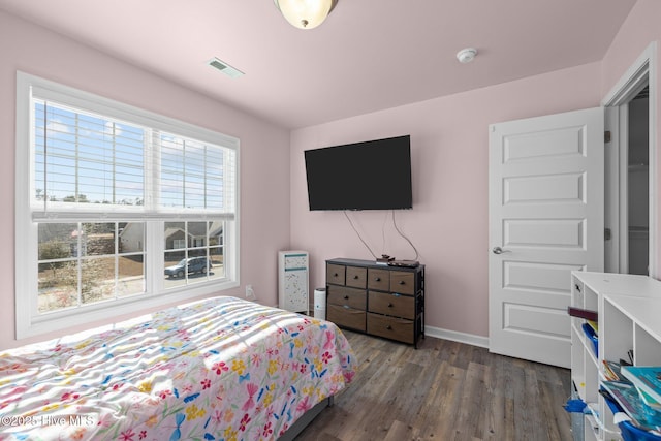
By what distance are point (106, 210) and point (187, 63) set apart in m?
1.37

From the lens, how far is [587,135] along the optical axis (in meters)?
2.27

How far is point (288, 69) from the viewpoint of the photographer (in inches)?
97.0

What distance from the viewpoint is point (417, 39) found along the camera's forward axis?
2.06 meters

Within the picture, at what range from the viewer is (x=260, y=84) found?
2.72 m

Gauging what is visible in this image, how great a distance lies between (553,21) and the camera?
6.16ft

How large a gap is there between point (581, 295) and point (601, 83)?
1890mm

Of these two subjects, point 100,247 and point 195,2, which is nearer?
point 195,2

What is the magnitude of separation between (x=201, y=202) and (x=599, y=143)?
3616 mm

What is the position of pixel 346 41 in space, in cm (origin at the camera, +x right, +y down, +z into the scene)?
(12, -132, 208)

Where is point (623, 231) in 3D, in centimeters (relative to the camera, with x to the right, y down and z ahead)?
(230, 9, 221)

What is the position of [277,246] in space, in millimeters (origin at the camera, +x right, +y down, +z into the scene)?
(-735, 357, 3889)

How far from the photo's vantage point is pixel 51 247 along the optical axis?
2.00 metres

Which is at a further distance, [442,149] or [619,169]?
[442,149]

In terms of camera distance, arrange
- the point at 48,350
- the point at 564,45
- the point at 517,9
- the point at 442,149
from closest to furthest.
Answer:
the point at 48,350 → the point at 517,9 → the point at 564,45 → the point at 442,149

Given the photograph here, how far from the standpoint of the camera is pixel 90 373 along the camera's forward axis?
1.27m

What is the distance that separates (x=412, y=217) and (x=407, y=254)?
43 cm

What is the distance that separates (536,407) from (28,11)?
13.8 ft

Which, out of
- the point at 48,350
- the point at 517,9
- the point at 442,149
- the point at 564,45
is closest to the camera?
the point at 48,350

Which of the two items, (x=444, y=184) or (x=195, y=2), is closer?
(x=195, y=2)

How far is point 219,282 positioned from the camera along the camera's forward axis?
10.3 feet

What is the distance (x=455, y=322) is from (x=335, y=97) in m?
2.73

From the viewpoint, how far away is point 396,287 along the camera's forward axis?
114 inches
